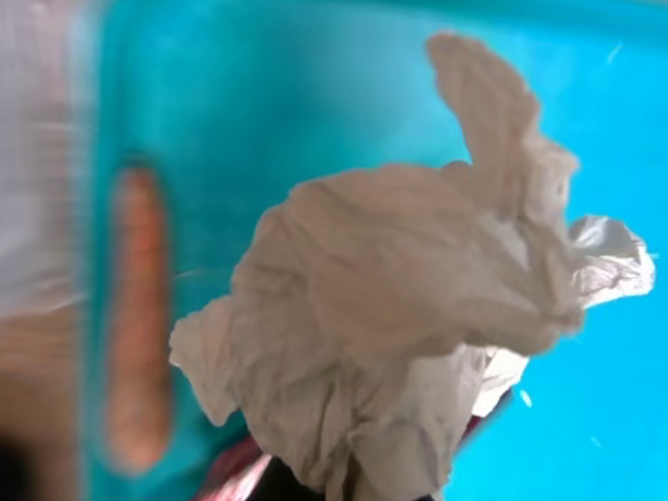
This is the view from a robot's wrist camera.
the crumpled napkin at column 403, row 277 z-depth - 0.074 m
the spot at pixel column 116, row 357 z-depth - 0.188 m
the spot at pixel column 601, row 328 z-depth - 0.213 m
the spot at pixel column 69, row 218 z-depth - 0.188 m
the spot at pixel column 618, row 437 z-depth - 0.231 m
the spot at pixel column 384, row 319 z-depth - 0.074 m
